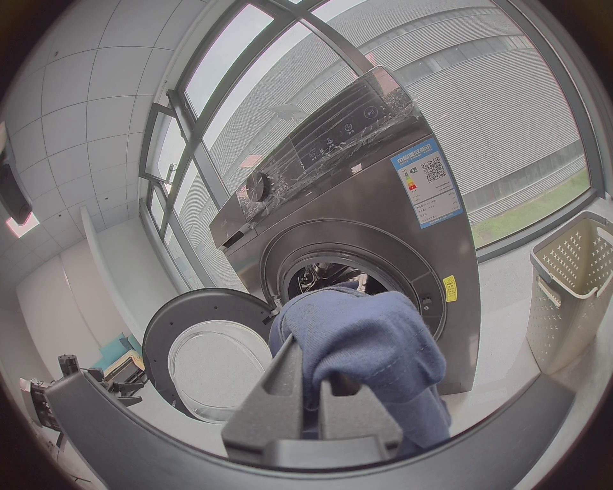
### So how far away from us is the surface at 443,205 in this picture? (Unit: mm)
Roughly 185mm from the viewpoint.

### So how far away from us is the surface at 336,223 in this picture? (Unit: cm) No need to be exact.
Roughly 28cm from the viewpoint.

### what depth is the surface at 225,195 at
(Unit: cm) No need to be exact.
Roughly 143cm.

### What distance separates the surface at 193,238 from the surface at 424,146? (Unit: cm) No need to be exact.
Best guess: 278cm.

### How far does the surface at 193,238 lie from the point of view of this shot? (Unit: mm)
Close to 2216mm.

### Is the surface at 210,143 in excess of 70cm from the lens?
Yes

